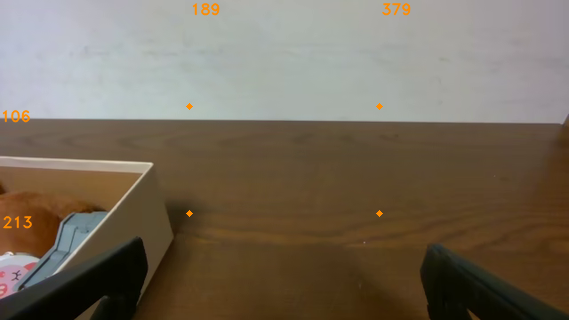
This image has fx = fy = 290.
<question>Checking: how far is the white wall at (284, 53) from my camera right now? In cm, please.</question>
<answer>about 53.3 centimeters</answer>
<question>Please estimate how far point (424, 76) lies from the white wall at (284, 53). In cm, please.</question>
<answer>about 26.9 centimeters</answer>
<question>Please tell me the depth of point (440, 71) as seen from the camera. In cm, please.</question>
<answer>about 54.0 centimeters</answer>
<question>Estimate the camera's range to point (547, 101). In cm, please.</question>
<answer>about 56.2 centimeters</answer>
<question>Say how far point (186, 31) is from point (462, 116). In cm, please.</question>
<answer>about 56.5 centimeters</answer>
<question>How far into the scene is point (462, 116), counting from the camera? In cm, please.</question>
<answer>about 58.4 centimeters</answer>
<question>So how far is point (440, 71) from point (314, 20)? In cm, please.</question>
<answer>about 25.7 centimeters</answer>
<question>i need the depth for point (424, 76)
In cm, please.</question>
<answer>about 54.6 centimeters</answer>
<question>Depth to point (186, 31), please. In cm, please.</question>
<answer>about 52.1 centimeters</answer>
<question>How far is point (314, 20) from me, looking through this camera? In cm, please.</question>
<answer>about 50.3 centimeters</answer>
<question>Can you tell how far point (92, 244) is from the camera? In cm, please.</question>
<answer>about 19.6 centimeters</answer>
